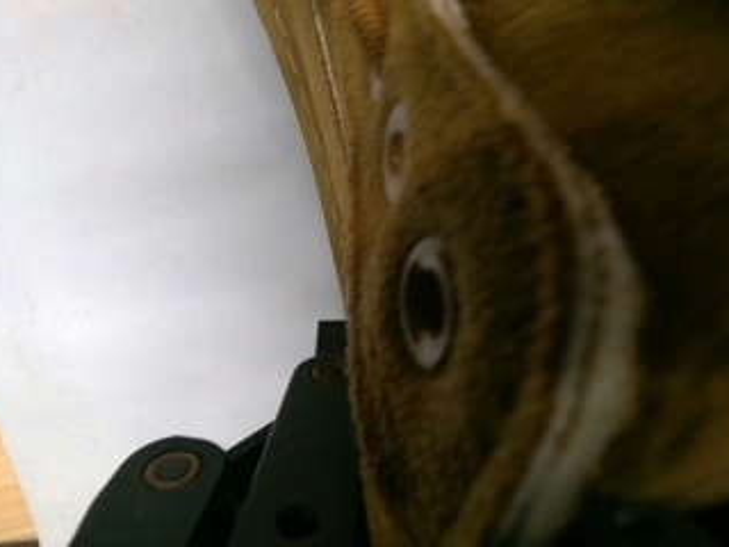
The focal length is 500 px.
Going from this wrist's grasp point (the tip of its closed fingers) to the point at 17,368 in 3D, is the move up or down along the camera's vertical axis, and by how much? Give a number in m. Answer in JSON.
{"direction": "down", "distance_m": 0.028}

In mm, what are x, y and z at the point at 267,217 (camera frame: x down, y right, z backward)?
(-20, -34, -174)

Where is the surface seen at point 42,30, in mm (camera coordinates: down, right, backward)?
(-78, -103, -156)

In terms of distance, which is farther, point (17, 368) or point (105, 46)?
point (17, 368)

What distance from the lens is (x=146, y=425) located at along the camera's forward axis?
0.192 meters

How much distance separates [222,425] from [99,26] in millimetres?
147

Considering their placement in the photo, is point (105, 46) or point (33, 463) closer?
point (105, 46)

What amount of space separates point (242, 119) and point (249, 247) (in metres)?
0.044

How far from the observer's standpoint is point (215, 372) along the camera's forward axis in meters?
0.188

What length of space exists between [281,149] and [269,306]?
57 millimetres

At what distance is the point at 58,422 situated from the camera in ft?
0.623

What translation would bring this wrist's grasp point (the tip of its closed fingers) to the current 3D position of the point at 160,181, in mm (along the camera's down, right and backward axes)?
(-39, -78, -55)

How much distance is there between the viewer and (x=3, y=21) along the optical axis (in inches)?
6.08

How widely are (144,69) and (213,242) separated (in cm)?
6.1

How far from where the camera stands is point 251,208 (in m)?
0.173

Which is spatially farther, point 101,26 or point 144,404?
point 144,404

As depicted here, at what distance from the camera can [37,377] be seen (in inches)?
7.28

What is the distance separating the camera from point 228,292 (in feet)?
0.591

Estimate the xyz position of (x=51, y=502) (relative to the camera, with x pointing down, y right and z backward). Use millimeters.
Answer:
(94, -128, -199)

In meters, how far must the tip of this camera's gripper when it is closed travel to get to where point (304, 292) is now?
0.075

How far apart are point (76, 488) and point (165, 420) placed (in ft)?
0.162

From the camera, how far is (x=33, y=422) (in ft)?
0.622

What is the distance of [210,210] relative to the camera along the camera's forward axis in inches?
6.79

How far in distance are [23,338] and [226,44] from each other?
130 mm
